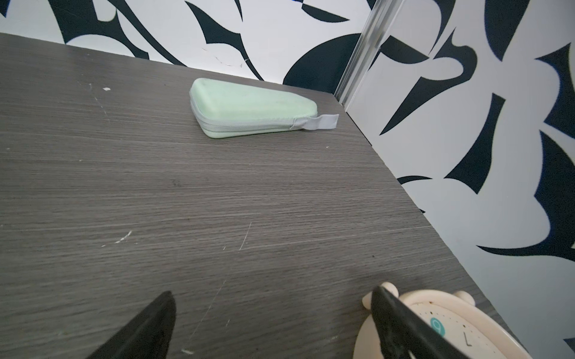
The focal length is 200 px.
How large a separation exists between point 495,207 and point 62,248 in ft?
1.450

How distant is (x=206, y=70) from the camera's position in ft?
1.255

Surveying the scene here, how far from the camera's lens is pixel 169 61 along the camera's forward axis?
0.367 meters

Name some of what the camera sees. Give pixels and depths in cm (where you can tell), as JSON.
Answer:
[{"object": "green case", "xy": [249, 107], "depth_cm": 23.7}, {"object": "cream alarm clock", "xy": [435, 327]}]

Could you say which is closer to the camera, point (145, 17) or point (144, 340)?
point (144, 340)

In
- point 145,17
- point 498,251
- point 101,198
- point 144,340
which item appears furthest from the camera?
point 145,17

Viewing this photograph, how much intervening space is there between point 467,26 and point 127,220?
45.5 cm

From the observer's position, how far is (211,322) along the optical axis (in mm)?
131

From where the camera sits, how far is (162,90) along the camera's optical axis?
0.969 ft

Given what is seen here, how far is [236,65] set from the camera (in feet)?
1.309

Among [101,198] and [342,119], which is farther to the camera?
[342,119]

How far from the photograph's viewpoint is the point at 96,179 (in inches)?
6.81

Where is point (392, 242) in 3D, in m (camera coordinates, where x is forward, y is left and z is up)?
(0.219, -0.123, -0.066)

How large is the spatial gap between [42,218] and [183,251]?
0.332 ft

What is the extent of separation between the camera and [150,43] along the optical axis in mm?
347

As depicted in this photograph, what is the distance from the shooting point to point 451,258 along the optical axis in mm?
227

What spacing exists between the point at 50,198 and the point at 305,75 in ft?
1.436

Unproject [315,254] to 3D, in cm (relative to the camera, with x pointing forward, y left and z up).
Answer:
(18.2, -3.3, -6.5)
